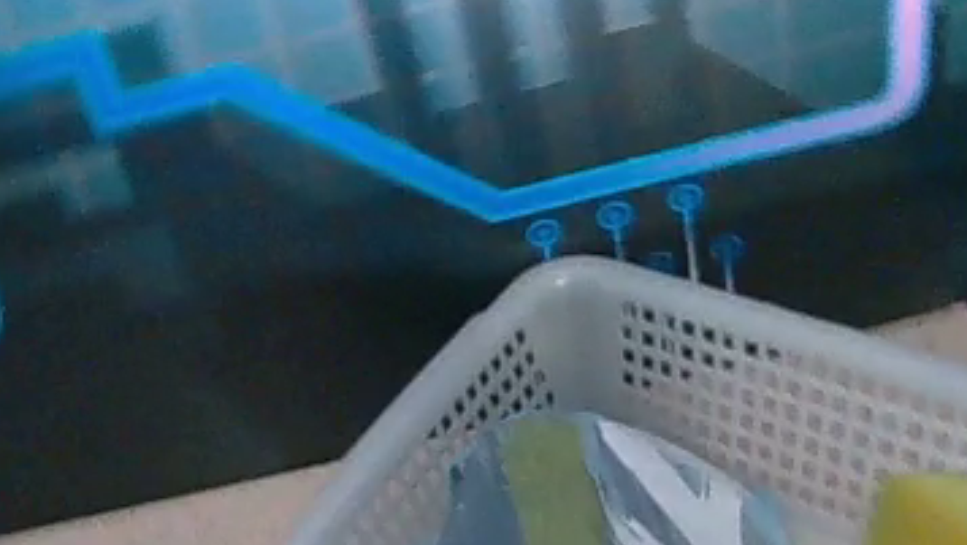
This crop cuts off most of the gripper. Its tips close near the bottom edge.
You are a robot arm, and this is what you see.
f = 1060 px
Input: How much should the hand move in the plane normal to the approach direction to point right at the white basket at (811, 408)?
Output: right 20.2 cm; down 25.3 cm
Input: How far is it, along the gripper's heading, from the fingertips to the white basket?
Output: 30.9 cm
